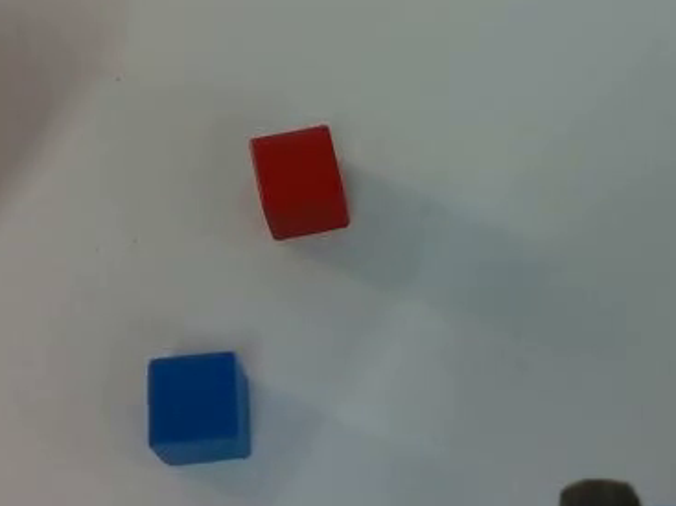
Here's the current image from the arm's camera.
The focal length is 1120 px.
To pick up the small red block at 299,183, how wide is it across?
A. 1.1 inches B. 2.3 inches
A
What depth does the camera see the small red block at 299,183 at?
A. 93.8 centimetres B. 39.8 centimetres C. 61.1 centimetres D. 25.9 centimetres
B
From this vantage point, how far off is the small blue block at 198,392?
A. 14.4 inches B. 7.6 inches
A
